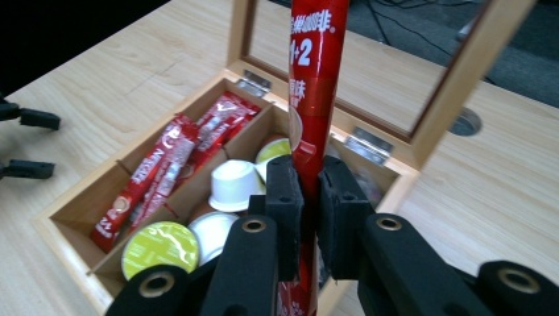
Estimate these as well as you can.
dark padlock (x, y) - Not in this picture.
depth at the red sachet located at (314, 79) - 8.0 cm.
